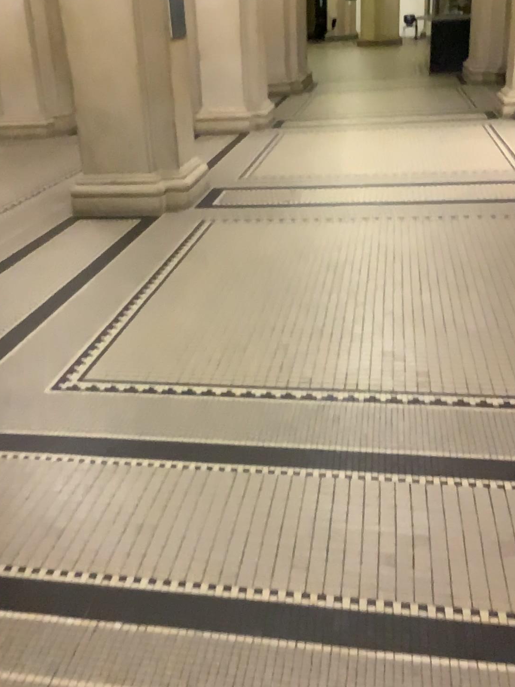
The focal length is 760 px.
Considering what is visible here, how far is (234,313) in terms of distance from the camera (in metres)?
3.61

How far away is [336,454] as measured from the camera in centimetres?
245

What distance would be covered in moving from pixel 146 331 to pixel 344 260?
53.7 inches

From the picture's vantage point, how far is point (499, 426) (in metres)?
2.58

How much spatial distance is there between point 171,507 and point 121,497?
170mm

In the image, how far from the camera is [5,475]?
2.41 meters

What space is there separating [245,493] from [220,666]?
664 millimetres

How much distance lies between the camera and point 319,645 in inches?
67.8

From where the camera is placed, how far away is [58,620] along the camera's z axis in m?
1.81

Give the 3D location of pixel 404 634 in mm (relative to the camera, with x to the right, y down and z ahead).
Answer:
(335, 666, 1745)

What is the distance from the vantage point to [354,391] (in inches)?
112

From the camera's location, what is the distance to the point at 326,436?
8.38ft

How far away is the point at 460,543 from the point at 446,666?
0.42 metres

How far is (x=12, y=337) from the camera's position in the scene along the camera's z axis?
11.4 feet

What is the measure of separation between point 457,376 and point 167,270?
190 centimetres

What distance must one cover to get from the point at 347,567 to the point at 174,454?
0.77 meters

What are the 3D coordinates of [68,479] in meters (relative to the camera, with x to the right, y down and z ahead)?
(-0.60, 0.43, 2.38)

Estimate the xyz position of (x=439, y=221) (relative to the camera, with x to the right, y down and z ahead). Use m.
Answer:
(1.16, -0.78, 4.89)
